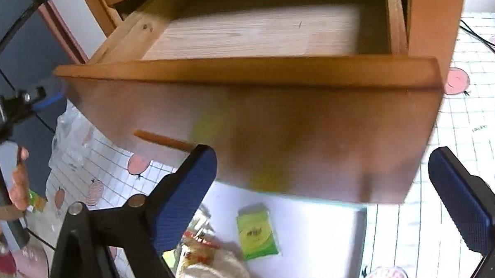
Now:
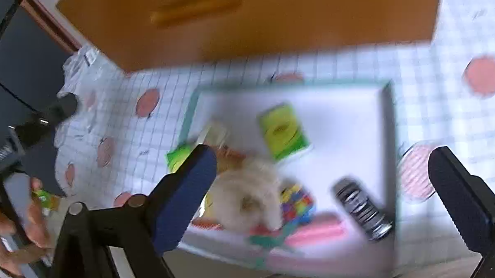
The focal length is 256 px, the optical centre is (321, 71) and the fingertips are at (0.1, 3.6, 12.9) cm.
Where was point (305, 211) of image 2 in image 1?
out of view
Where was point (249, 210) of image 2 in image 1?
out of view
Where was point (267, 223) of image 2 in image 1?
out of view
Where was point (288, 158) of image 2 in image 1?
[257, 259]
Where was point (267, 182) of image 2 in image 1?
out of view
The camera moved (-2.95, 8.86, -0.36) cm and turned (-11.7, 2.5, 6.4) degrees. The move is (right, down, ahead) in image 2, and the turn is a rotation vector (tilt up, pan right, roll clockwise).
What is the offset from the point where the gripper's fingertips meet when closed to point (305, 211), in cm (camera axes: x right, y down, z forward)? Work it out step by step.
In image 1: out of view, so can't triangulate
Estimated depth ≈ 26.3 cm
Right of the camera ≈ -1.7 cm
Down from the camera ≈ 16.1 cm
From the fingertips = (right, down, depth) - fingertips = (-1.7, 16.1, 26.3) - (0.1, 3.6, 12.9) = (-1.8, 12.5, 13.4) cm
Is that point where the fingertips would close? no
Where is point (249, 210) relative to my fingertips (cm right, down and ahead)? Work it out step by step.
In image 1: out of view, so can't triangulate
Estimated depth ≈ 26.0 cm
Right of the camera ≈ -8.4 cm
Down from the camera ≈ 16.4 cm
From the fingertips = (right, down, depth) - fingertips = (-8.4, 16.4, 26.0) - (0.1, 3.6, 12.9) = (-8.5, 12.8, 13.1) cm
Is that point where the fingertips would close? no
